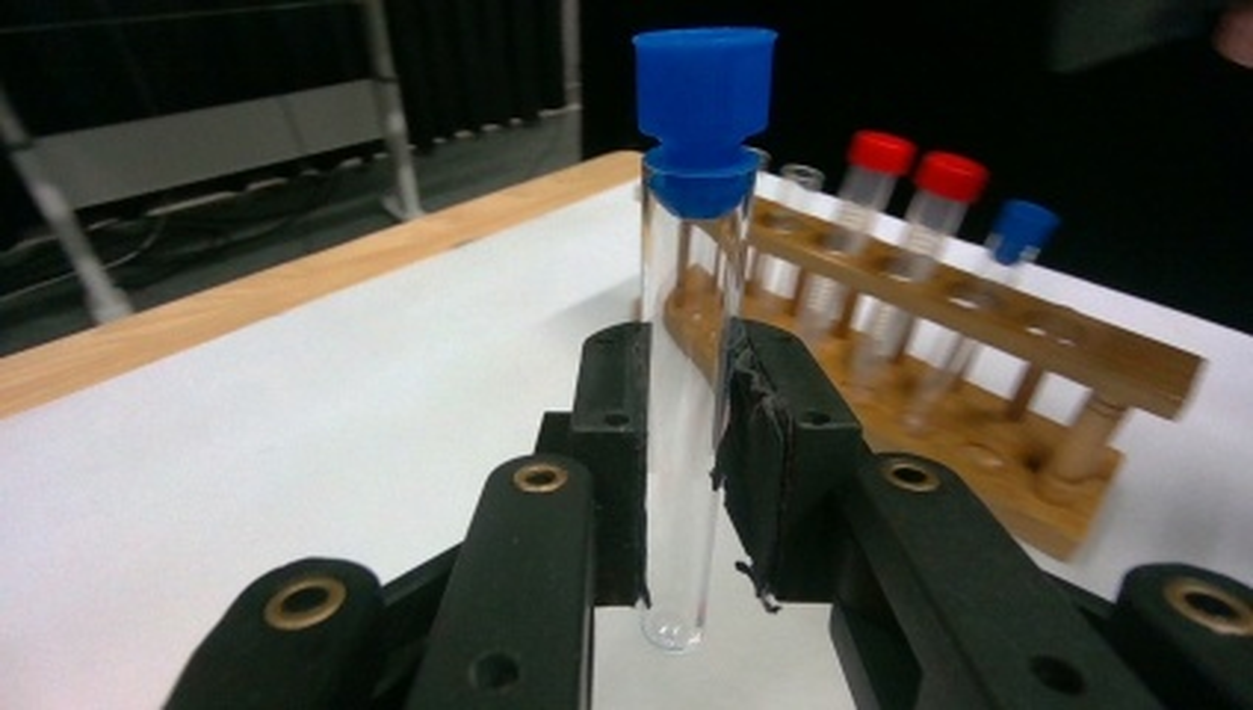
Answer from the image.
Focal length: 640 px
**Question:** I need the width of the blue cap seen at x=1023, y=226.
**Answer:** approximately 1.7cm

**Question:** Tell me the distance from the viewpoint to the blue cap seen at x=1023, y=226.
**Answer:** approximately 22.8cm

**Question:** Need to know the nearer one: the wooden tube rack or the blue-capped tube seen at x=701, y=66.
**Answer:** the blue-capped tube

**Question:** Distance between the blue cap seen at x=1023, y=226 and the blue-capped tube seen at x=701, y=66 please
**Answer:** approximately 21.8cm

